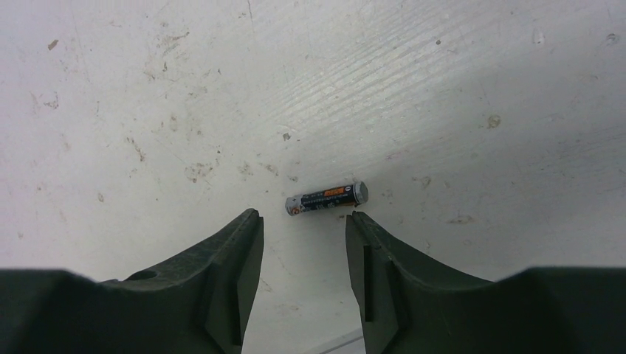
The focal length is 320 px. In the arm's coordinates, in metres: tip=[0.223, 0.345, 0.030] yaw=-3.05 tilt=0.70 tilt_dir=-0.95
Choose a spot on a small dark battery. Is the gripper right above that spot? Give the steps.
Small dark battery: at (346, 195)
Spot straight below the gripper: (314, 206)
Offset right in the picture ≈ 0.017 m
Offset up in the picture ≈ 0.007 m
Picture right, in the arm's axes = (cos(yaw), sin(yaw)) = (cos(-3.05), sin(-3.05)) = (-0.996, -0.091)
Picture up, in the arm's axes = (-sin(yaw), cos(yaw)) = (0.091, -0.996)
Move = offset right · picture right + offset up · picture up = 0.017 · (-0.996, -0.091) + 0.007 · (0.091, -0.996) = (-0.016, -0.009) m
Target = tip + move = (0.223, 0.345) + (-0.016, -0.009) = (0.207, 0.336) m
Distance to move = √((-0.016)² + (-0.009)²) = 0.018 m
Lined up (within 0.02 m)? 0.018 < 0.02, so yes
